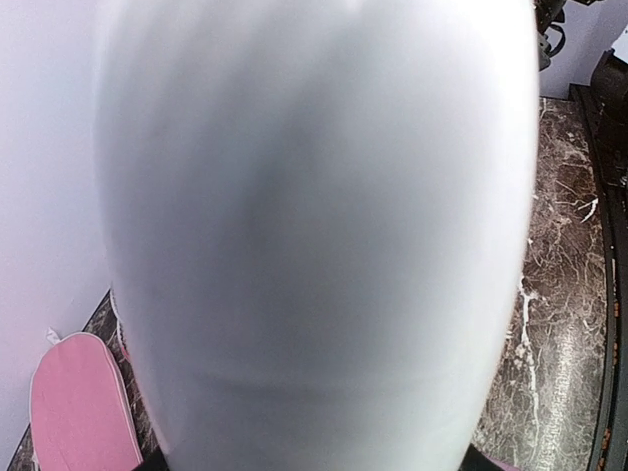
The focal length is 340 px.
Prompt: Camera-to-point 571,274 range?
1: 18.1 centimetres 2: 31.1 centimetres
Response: 2

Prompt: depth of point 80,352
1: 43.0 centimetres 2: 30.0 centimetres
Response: 1

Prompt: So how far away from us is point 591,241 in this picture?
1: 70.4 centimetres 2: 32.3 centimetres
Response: 2

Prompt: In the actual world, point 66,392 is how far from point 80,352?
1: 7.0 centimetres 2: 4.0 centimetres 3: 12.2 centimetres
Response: 1

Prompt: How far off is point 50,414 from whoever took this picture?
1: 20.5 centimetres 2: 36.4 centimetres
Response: 2

